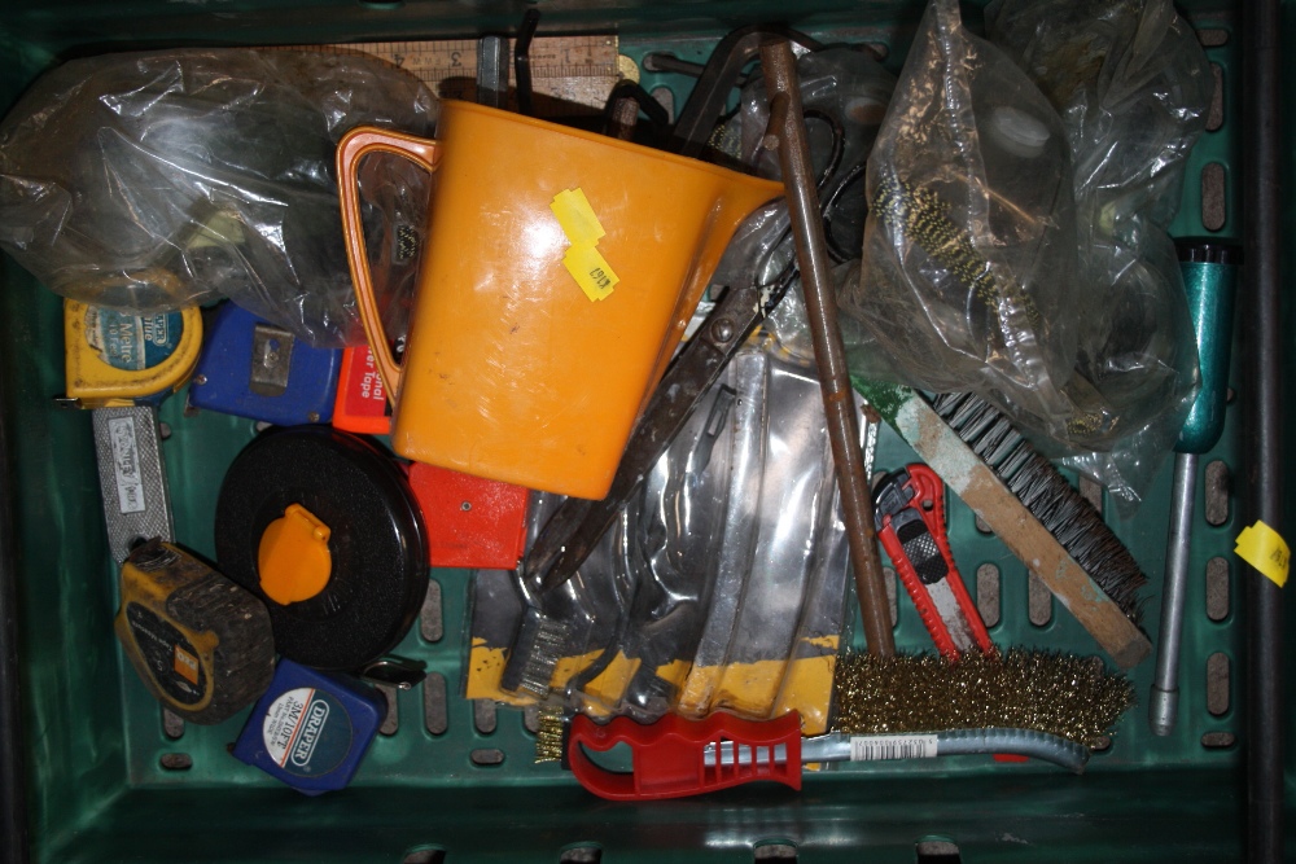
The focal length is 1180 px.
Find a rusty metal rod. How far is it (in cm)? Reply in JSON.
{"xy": [828, 340], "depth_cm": 59.3}
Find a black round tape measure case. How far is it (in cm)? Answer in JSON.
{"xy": [344, 527], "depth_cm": 65.5}
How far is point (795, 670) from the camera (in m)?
0.684
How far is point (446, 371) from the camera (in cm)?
53.0
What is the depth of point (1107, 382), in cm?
61.5
